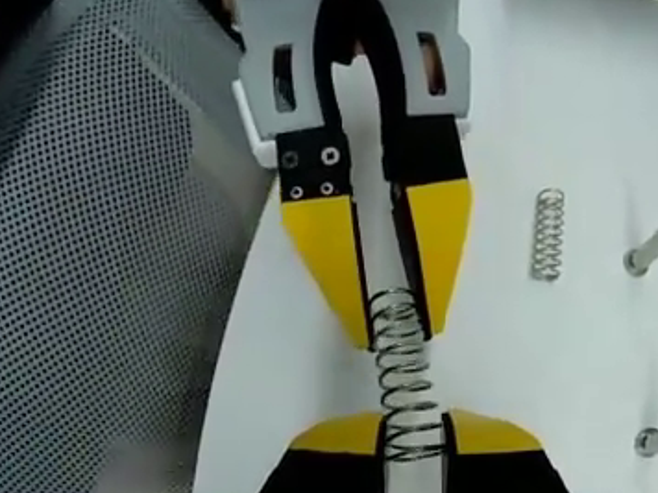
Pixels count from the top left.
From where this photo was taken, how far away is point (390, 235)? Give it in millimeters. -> ~217 millimeters.
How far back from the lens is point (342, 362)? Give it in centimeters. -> ~19.3 centimeters.
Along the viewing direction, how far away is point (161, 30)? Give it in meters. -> ~0.190 meters.
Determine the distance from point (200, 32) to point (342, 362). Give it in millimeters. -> ~210 millimeters.
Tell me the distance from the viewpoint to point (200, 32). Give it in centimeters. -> ~20.7 centimeters.
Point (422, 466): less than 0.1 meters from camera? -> Nope.
